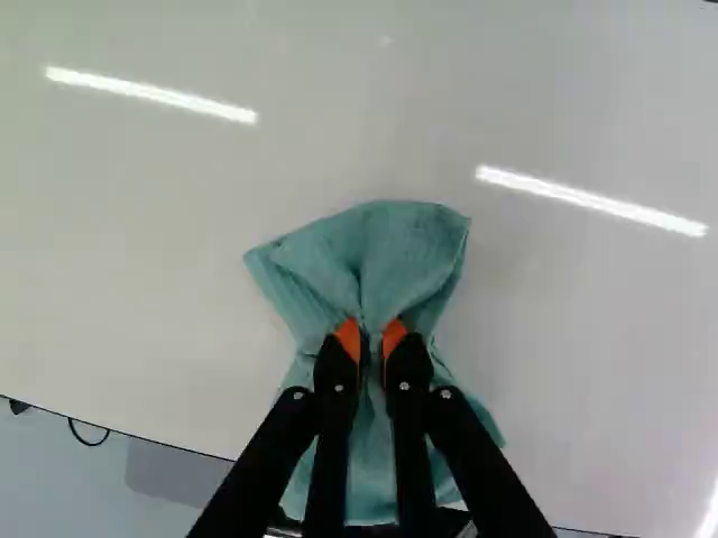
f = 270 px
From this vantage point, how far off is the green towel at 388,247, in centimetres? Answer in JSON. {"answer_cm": 16.5}
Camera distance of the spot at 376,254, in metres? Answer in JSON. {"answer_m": 0.163}
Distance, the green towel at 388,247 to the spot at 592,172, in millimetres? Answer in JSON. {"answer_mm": 175}
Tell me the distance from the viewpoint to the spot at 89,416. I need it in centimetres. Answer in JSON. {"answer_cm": 21.6}
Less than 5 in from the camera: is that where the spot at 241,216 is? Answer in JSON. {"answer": false}
